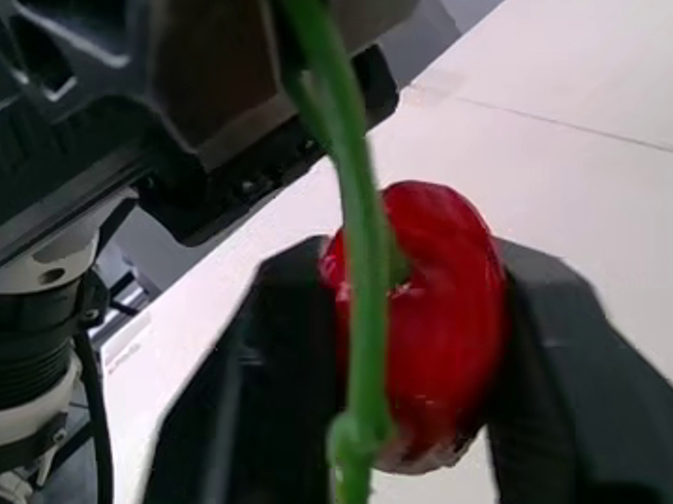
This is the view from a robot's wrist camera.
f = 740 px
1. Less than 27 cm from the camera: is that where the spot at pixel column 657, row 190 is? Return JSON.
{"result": false}
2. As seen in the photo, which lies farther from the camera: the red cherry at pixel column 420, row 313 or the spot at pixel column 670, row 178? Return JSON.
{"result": "spot at pixel column 670, row 178"}
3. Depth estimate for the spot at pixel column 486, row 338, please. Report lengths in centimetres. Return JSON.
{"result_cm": 7.3}
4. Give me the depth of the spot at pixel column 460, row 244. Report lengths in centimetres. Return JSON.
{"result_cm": 7.6}
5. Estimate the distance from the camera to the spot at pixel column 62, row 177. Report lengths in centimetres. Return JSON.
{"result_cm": 13.3}
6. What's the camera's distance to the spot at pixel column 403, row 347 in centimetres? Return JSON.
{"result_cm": 7.2}
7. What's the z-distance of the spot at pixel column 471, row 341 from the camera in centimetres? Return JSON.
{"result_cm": 7.2}
